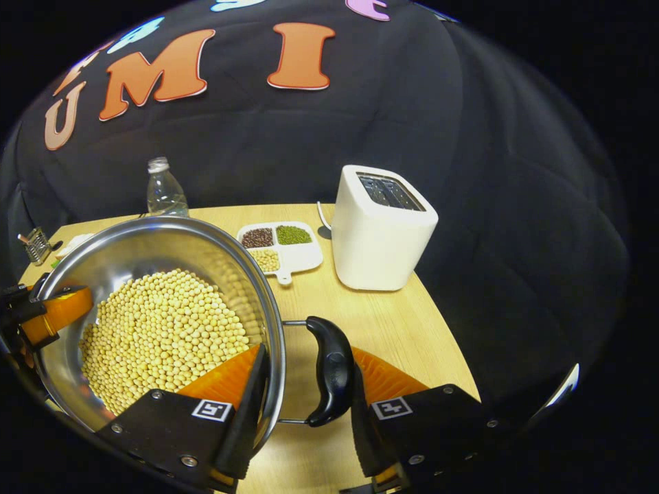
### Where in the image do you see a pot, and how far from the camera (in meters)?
(153, 247), 0.18 m

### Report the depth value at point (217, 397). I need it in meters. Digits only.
0.06

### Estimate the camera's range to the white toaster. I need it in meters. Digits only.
0.28

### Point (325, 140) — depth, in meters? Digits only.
0.57

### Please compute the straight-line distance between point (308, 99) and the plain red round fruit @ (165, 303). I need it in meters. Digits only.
Not found

